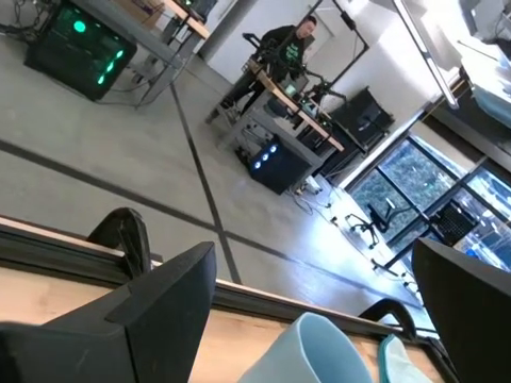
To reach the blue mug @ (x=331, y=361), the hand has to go right.
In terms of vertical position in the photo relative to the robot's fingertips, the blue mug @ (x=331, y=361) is further down.
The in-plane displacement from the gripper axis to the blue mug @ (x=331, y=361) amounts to 3.4 centimetres to the right and 18.5 centimetres down.
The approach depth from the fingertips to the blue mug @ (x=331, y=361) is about 13.8 centimetres.
